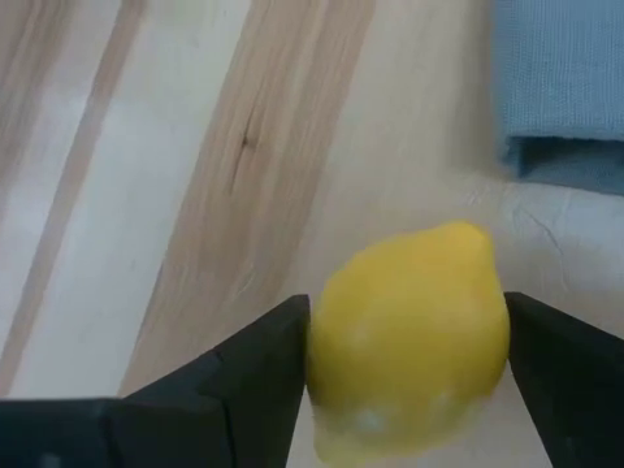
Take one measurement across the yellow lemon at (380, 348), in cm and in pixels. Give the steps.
Physical span ≈ 4.1 cm
Edges: (308, 364), (508, 322)
Apparent span = √((508 − 308)² + (364 − 322)²) = 204 px
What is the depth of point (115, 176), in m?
0.134
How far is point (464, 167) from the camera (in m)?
0.118
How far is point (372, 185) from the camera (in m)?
0.121
